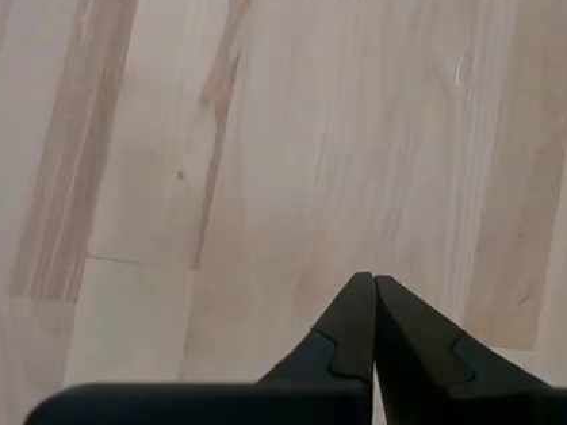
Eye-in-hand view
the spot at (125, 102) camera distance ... 7.9in.
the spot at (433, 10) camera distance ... 8.7in.
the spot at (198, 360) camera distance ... 8.1in.
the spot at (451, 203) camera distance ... 8.8in.
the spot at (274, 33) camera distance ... 8.3in.
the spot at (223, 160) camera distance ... 8.2in.
